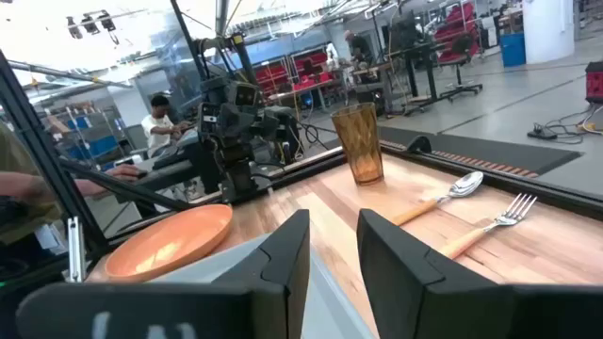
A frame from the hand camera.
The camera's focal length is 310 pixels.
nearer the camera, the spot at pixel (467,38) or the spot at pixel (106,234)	spot at pixel (106,234)
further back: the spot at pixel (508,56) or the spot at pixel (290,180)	spot at pixel (508,56)
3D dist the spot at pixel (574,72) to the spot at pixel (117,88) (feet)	22.1
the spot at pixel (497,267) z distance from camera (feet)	1.1
